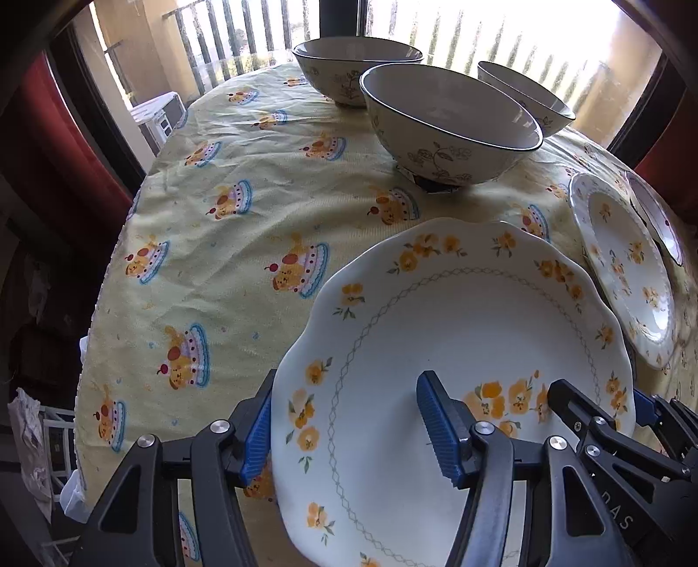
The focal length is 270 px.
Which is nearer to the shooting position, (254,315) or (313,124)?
(254,315)

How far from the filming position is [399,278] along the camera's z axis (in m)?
0.126

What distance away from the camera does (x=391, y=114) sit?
11.2cm

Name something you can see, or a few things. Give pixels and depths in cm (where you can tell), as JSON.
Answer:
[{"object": "ribbed flowered plate", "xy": [624, 266]}, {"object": "yellow printed tablecloth", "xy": [244, 209], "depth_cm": 16.8}]

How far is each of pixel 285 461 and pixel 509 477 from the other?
77mm

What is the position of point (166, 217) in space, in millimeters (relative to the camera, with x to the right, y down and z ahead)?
(-144, -68, 164)

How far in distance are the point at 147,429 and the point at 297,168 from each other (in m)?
0.206

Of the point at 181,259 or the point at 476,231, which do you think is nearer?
the point at 476,231

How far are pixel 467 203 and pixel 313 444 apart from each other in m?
0.182

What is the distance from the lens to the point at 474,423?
0.077 m

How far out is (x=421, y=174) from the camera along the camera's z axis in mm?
153

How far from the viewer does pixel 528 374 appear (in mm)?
127

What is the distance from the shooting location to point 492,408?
12.1cm

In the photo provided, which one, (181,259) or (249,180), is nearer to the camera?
(181,259)

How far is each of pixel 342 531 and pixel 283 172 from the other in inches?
8.83

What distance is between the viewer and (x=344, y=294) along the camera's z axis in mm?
114

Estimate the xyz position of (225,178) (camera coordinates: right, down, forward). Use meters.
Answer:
(-0.100, -0.101, 0.179)

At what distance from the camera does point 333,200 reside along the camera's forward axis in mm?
171
